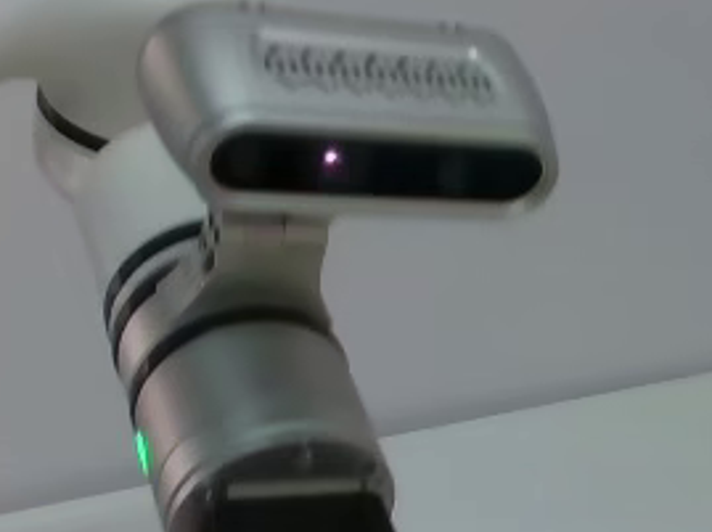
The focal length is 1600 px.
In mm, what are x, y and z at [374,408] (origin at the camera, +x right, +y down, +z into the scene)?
(10, 84, 938)

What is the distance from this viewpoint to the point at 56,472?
89.7cm

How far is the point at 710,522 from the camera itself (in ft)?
2.494

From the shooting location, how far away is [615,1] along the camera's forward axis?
2.976ft

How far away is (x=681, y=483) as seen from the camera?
811mm

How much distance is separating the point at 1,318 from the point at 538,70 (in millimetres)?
321

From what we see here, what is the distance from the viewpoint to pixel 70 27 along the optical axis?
493mm

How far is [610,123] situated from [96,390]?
32.6 centimetres

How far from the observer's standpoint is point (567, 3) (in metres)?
0.902

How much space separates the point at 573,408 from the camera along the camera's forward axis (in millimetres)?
933

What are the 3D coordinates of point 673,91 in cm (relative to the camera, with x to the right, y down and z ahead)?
(18.4, -10.2, 92.7)

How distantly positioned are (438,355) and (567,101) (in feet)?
0.542

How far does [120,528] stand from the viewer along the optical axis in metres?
0.842

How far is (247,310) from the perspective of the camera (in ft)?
1.462

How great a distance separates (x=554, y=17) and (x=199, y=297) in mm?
504

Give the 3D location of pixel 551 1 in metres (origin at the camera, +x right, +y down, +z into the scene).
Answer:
(0.109, -0.147, 0.900)
